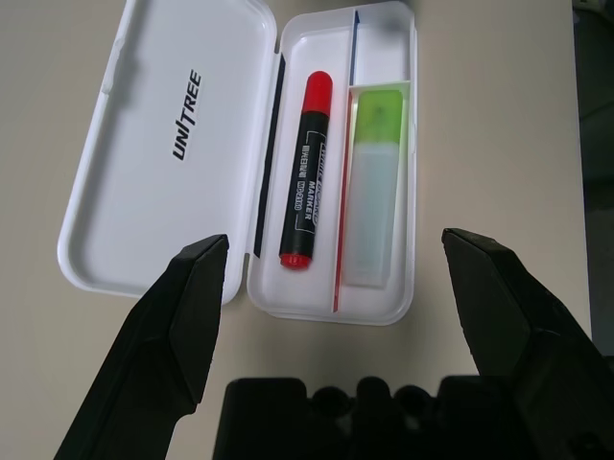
Operator: Is point 330,298 farther from the camera than point 363,19, or is it the other way around?
Robot: point 363,19
Operator: Quick one: depth of point 403,370? Report lengths in inches. Leave out the unit.
Robot: 7.2
Operator: Taking depth into account, what's the distance between the red marker near 305,183 and the whitish highlighter near 371,192? Report lengths in inches. Leave out the unit.
Robot: 1.4
Operator: is the red marker near 305,183 more distant from the lens than point 125,430
Answer yes or no.
Robot: yes
